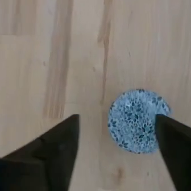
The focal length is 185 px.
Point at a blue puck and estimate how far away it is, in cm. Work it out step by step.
Position in the image: (138, 121)
Endpoints: (126, 150), (146, 90)
Apparent span = sqrt((146 - 126)**2 + (150 - 90)**2) = 63 px
Real span ~ 5.9 cm
Depth = focal length * real span / apparent span = 185 * 5.9 / 63 = 17.3 cm
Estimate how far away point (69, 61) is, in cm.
22.1
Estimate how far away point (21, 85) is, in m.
0.227
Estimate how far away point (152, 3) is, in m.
0.212
